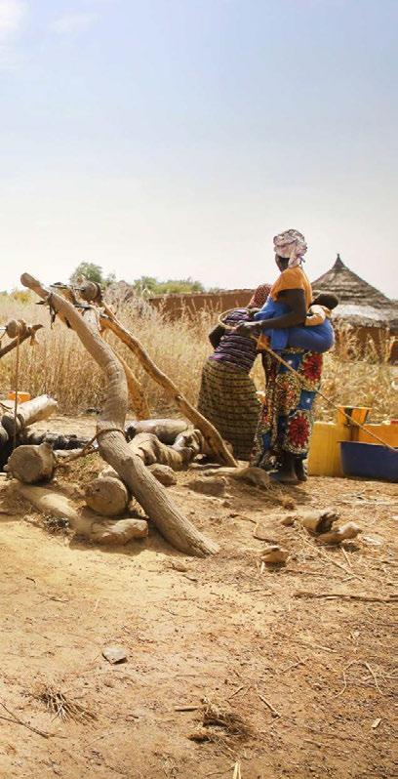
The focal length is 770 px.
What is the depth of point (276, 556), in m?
3.49
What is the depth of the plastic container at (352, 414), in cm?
584.4
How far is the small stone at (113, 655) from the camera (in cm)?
244.7
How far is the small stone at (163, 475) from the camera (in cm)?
449.2
